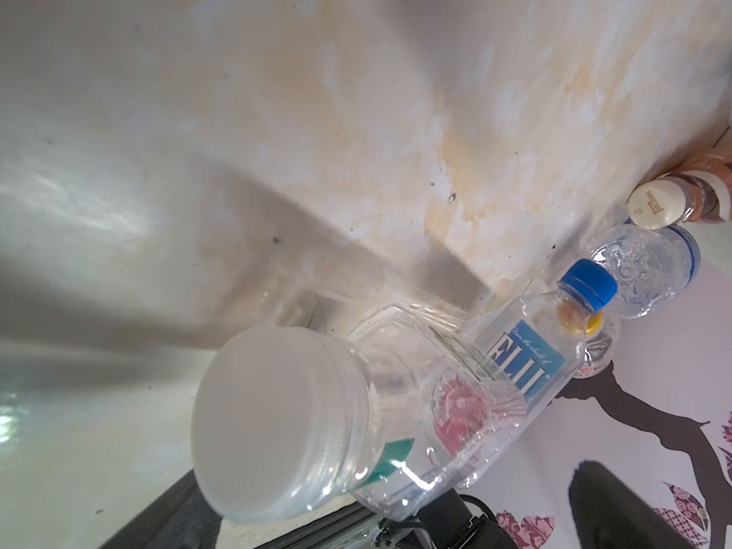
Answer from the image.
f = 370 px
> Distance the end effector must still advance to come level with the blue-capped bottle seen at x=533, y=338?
About 135 mm
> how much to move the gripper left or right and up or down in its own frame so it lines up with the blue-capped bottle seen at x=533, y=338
93 mm right, 54 mm down
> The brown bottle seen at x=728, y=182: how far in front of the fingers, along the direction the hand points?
About 211 mm
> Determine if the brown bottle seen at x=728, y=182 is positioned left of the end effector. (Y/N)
N
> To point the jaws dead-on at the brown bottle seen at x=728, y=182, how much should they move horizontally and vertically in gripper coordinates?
253 mm right, 22 mm up
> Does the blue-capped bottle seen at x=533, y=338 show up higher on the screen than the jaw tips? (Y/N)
Y
